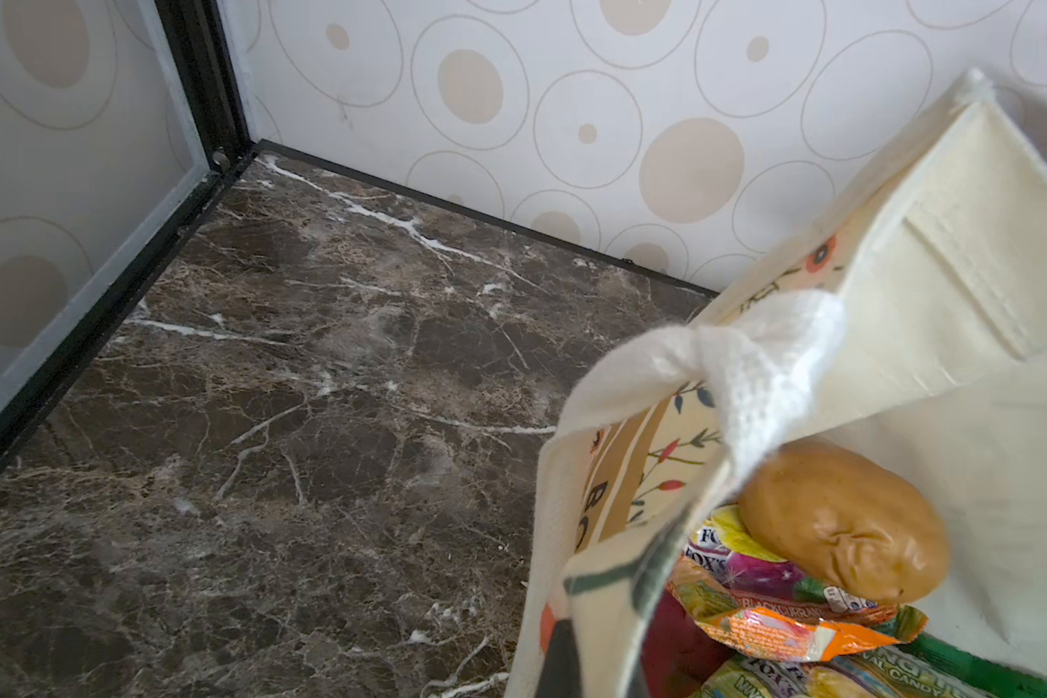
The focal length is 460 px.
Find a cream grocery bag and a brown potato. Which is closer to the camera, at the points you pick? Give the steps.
Cream grocery bag: at (957, 267), depth: about 12.8 cm
Brown potato: at (829, 510), depth: about 21.0 cm
Depths: 12.8 < 21.0
Closer: cream grocery bag
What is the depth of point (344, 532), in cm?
28.5
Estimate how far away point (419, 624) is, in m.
0.273
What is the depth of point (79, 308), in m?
0.340
